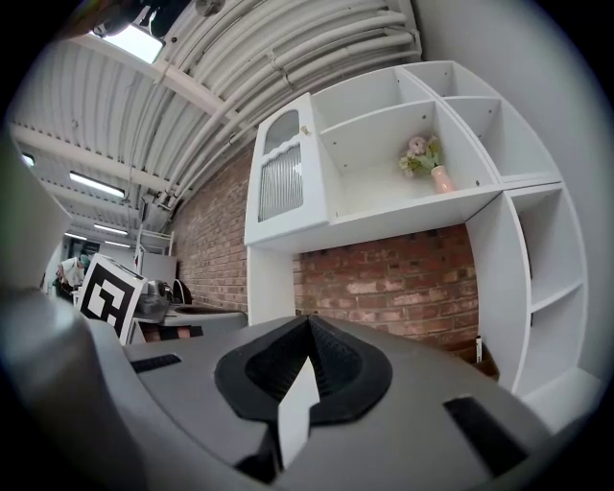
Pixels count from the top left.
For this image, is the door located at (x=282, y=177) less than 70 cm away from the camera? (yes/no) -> Yes
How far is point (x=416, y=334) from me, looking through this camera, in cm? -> 41.9 cm
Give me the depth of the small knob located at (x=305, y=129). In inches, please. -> 15.8 in
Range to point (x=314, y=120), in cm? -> 42.5 cm
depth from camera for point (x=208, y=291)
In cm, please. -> 115.8 cm
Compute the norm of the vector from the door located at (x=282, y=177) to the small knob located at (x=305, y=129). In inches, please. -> 7.0 in
